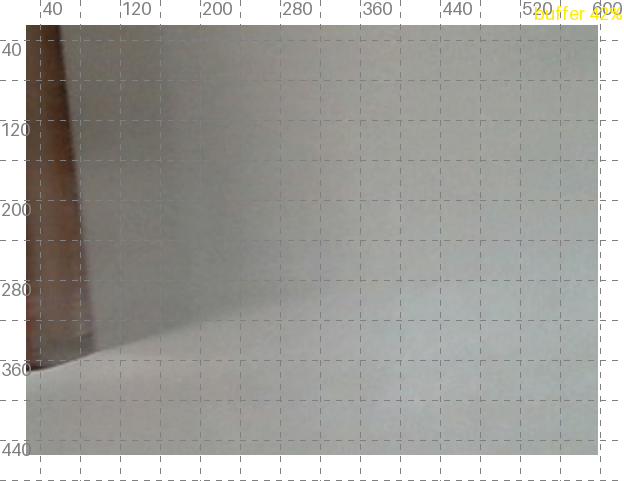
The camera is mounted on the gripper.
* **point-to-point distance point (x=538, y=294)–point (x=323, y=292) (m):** 0.146
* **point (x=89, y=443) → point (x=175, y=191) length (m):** 0.182
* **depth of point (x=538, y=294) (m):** 0.605
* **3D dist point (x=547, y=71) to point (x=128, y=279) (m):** 0.327
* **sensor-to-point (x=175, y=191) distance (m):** 0.573
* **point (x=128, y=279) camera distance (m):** 0.562
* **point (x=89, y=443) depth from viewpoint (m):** 0.549
